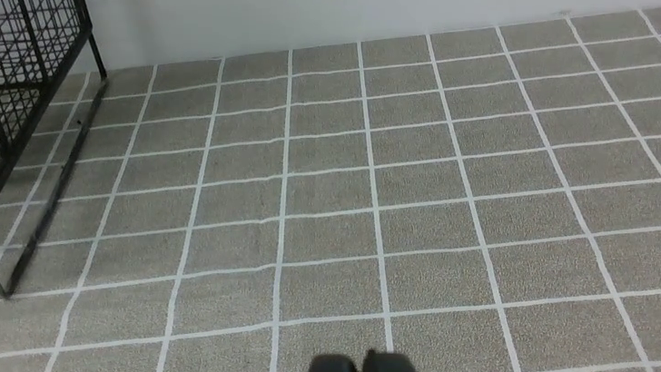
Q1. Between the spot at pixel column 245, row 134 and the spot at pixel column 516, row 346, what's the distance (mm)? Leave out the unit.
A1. 223

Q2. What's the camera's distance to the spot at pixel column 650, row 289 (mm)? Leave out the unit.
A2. 366

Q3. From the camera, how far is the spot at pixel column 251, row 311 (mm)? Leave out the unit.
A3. 375

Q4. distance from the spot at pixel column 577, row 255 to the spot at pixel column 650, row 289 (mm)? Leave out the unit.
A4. 35

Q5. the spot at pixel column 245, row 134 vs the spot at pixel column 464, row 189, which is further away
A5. spot at pixel column 245, row 134

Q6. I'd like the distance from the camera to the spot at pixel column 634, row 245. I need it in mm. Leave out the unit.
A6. 389

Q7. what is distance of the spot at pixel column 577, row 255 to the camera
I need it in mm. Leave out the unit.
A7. 387

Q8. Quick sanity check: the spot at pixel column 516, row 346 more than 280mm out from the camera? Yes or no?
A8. Yes.

